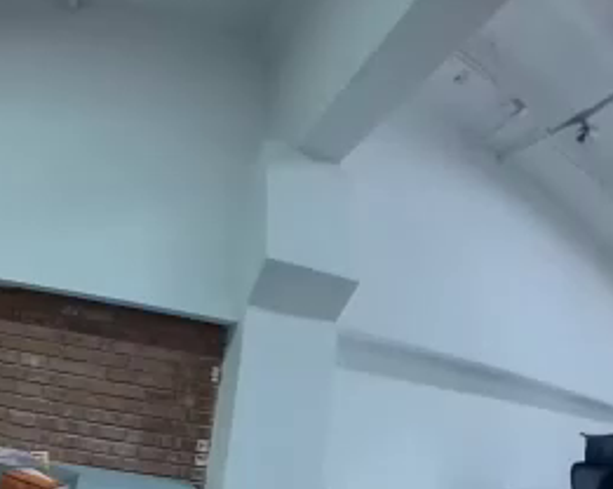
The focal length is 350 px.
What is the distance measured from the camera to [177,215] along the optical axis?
4.716ft

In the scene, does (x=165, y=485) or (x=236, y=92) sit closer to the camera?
(x=165, y=485)

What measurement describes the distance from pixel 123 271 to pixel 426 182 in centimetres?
190.3

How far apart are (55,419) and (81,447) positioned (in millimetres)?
154

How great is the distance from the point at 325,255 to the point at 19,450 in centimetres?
141.6

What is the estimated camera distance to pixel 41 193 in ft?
3.80

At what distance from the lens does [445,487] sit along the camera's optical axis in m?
1.89

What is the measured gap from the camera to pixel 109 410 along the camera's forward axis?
1.10 metres

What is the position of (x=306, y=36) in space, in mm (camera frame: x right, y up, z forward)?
(61, 952, 1704)

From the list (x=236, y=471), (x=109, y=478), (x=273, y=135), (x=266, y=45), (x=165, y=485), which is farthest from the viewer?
(x=266, y=45)

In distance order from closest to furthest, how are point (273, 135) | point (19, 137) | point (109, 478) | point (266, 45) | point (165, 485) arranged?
point (109, 478), point (165, 485), point (19, 137), point (273, 135), point (266, 45)

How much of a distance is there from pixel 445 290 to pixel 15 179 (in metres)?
2.23

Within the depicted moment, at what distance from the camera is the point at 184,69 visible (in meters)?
1.79

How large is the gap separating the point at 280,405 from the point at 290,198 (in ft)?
2.63

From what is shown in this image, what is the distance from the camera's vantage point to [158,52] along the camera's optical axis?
1.76 m

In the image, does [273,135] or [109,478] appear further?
[273,135]

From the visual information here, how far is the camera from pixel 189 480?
3.829 feet

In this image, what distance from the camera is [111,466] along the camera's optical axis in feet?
3.35

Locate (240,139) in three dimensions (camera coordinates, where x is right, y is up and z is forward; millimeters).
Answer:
(-289, 510, 1775)

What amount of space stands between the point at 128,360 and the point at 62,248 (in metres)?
0.52

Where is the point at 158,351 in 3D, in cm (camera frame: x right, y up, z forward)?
(-57.0, -41.8, 130.0)

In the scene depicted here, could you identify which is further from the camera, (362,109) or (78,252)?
(362,109)

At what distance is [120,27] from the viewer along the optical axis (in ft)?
5.69
